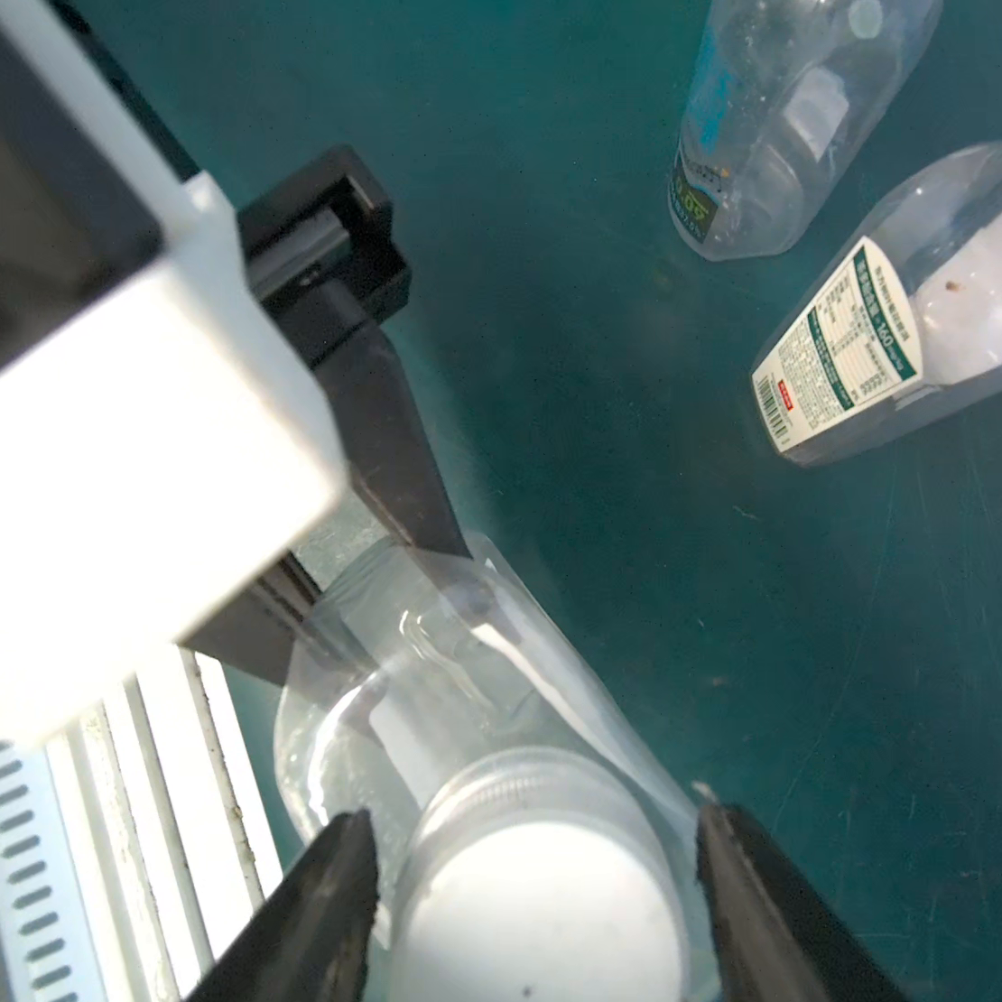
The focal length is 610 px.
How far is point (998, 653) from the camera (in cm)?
27.8
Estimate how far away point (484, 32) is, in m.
0.33
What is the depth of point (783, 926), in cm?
7.0
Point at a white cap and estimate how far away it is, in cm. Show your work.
Position in the image: (540, 941)
Opposite edges: (397, 913), (680, 913)
Apparent size = 680 − 397 = 283 px
Real size ≈ 3.7 cm
Depth = focal length × real size / apparent size = 610 × 3.7 / 283 = 8.0 cm
